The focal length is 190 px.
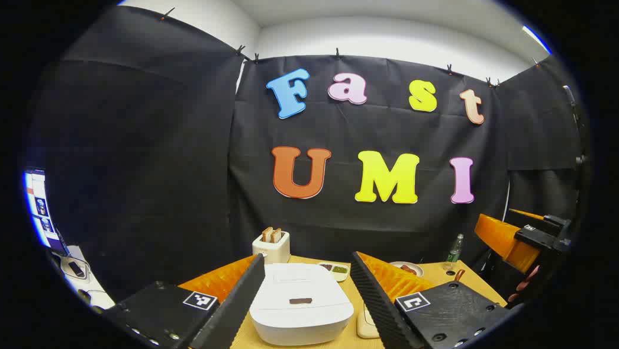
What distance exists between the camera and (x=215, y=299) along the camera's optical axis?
6.1 centimetres

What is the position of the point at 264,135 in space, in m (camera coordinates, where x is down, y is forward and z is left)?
(-0.236, 0.983, 0.243)

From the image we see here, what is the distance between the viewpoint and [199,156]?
788 mm

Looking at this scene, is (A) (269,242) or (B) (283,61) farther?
(B) (283,61)

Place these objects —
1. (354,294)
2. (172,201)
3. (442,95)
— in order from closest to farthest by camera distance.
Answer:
(354,294)
(172,201)
(442,95)

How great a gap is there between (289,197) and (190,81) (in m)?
0.830

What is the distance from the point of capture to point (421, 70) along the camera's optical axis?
829 millimetres

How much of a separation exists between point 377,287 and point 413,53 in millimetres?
1477

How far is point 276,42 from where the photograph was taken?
1.107 m

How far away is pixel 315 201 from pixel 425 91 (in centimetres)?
94.4

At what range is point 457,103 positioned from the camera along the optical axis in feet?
2.554

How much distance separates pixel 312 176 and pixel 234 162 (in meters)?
0.432

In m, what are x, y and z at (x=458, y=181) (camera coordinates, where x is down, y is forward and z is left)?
(0.044, 0.773, -0.789)

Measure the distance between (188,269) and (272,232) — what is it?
530mm

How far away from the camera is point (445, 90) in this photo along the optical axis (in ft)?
2.631

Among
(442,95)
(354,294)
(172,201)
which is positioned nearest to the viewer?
(354,294)

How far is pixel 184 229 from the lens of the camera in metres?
0.706

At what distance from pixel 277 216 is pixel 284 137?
1.529ft

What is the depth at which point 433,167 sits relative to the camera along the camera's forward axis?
83.3cm

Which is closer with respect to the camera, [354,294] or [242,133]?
[354,294]

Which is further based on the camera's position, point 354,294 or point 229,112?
point 229,112

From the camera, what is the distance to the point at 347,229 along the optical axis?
887 mm

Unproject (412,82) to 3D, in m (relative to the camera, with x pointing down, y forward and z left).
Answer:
(-0.609, 0.850, -0.595)
